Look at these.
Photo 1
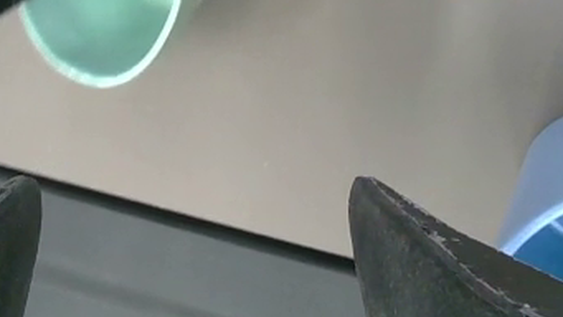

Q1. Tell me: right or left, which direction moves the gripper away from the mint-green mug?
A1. right

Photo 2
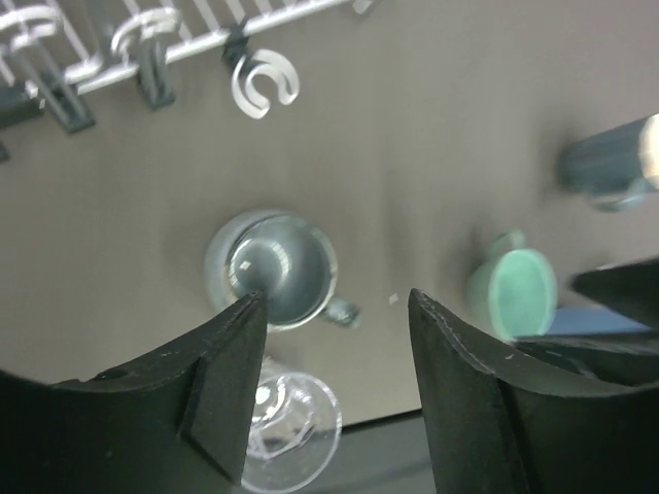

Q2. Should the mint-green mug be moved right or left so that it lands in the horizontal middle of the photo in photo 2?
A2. left

